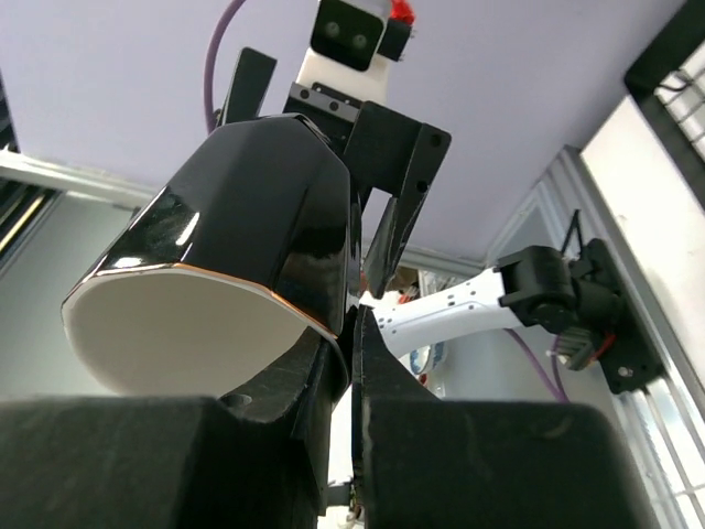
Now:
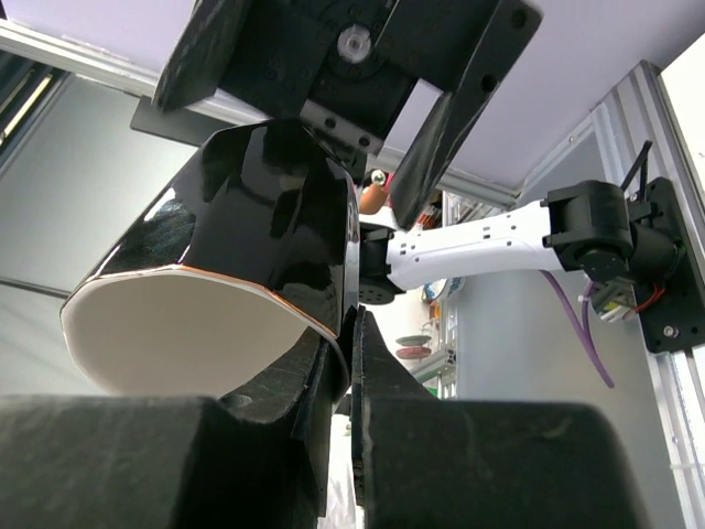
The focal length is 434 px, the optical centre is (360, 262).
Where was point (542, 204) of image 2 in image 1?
[495, 270]
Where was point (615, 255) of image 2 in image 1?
[561, 307]
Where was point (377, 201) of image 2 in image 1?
[359, 285]
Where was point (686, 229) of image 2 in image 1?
[622, 280]
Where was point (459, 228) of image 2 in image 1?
[427, 299]
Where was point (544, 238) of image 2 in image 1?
[500, 299]
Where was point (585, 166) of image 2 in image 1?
[535, 235]
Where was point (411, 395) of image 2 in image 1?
on the gripper
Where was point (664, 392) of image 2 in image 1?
[632, 430]
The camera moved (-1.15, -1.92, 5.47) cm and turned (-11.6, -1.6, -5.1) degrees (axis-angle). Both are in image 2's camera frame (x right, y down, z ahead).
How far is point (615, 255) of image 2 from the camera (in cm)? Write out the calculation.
Same point in image 1: (561, 307)
Lens distortion: small
Without the rotation = (561, 307) rotated by (11.6, 1.6, 5.1) degrees = (574, 237)
Shift in x = 574 - 615 = -41 px
Pixels from centre = 574 - 360 = 214 px
Depth = (focal length * move right - pixels from centre * move ahead) / shift = (434 * (-1.15) - 214 * 5.47) / (-41) = (-499.1 - 1170.58) / (-41) = -1669.68 / (-41) = 40.7 cm
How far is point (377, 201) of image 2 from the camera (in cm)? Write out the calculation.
Same point in image 1: (359, 285)
Lens distortion: small
Without the rotation = (359, 285) rotated by (11.6, 1.6, 5.1) degrees = (373, 197)
Shift in x = 373 - 377 = -4 px, too small to triangulate
Depth by eye ≈ 155.3 cm
